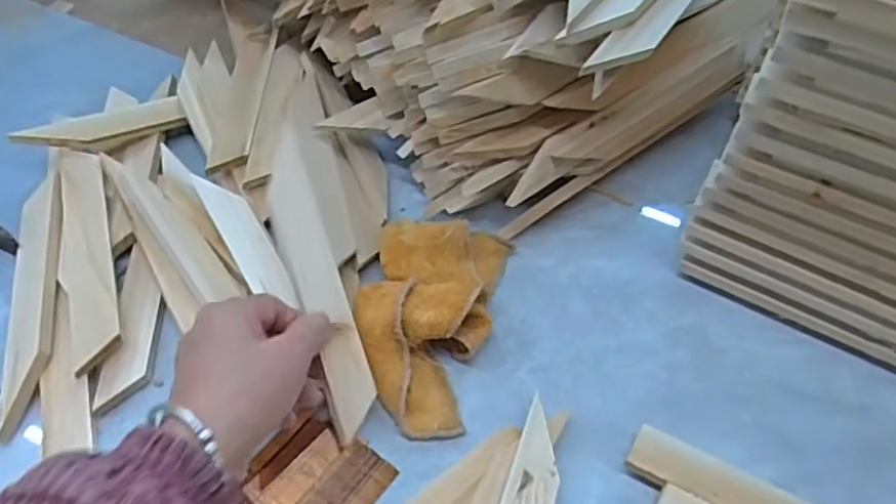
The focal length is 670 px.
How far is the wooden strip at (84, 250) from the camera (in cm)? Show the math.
Edges: (66, 150), (89, 371)
True span ≈ 15.2 cm
Span in the image = sqrt((89 - 66)^2 + (371 - 150)^2) = 222 px
Depth = focal length * true span / span in the image = 670 * 15.2 / 222 = 45.9 cm
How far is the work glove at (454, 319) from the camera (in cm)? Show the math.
Edges: (461, 220), (405, 436)
True span ≈ 14.7 cm
Span in the image = sqrt((461 - 405)^2 + (436 - 220)^2) = 223 px
Depth = focal length * true span / span in the image = 670 * 14.7 / 223 = 44.2 cm
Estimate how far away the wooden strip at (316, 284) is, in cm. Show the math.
Edges: (280, 133), (357, 430)
True span ≈ 18.6 cm
Span in the image = sqrt((357 - 280)^2 + (430 - 133)^2) = 307 px
Depth = focal length * true span / span in the image = 670 * 18.6 / 307 = 40.6 cm
